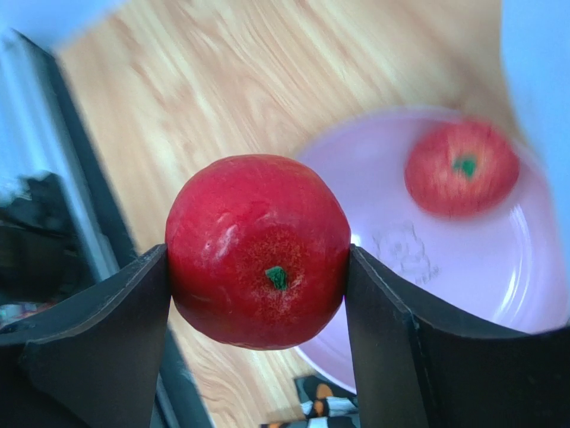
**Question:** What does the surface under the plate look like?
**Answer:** Light wood grain

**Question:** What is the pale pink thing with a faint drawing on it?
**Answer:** A plate

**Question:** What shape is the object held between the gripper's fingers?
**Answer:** It is round, like a slightly flattened ball.

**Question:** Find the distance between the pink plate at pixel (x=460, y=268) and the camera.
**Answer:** Approximately 27.9 cm

